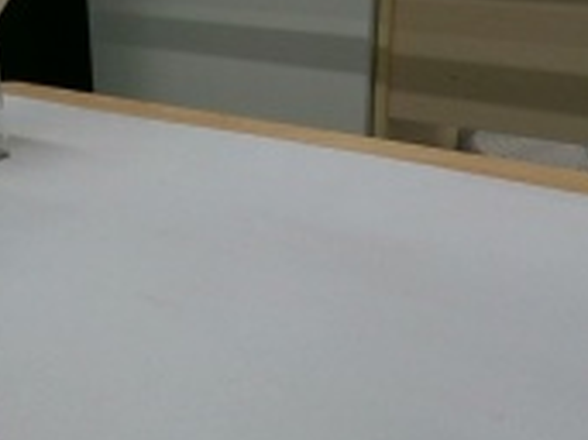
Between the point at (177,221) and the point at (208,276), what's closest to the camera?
The point at (208,276).
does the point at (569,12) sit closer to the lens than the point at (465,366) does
No.
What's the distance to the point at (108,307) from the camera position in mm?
Roughly 314 mm.
